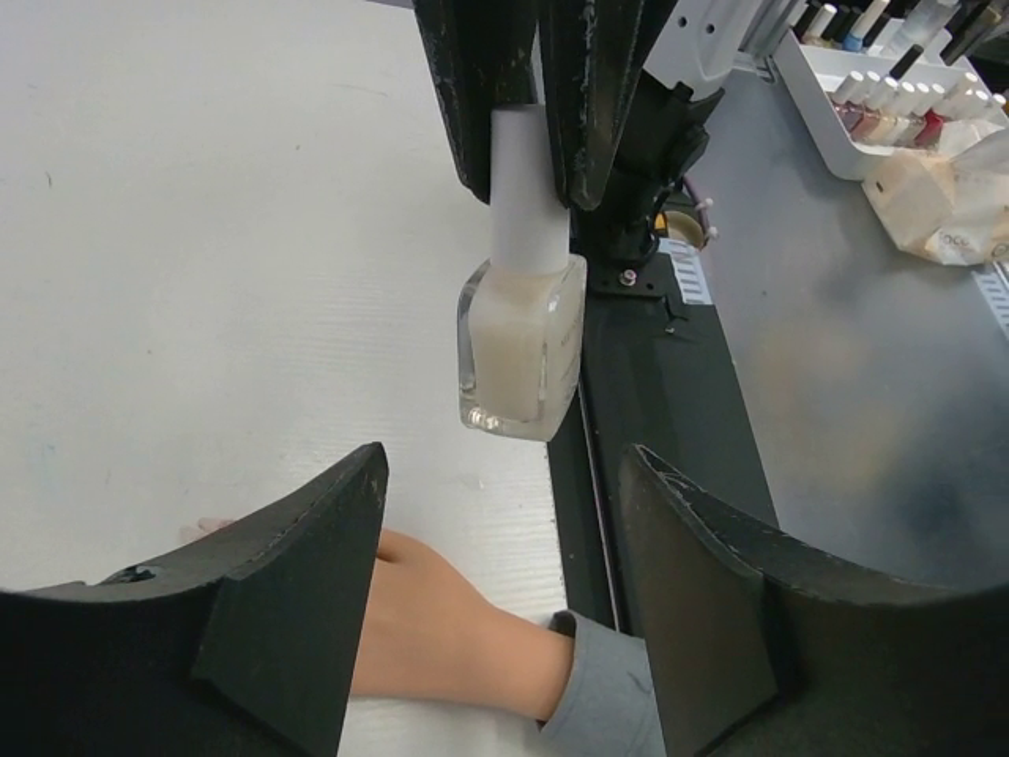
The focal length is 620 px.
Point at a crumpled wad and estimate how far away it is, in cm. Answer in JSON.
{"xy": [946, 190], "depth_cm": 59.4}
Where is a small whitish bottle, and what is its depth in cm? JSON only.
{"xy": [521, 349], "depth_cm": 12.4}
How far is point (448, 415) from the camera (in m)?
0.422
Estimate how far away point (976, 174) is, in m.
0.603
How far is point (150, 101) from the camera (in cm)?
48.6
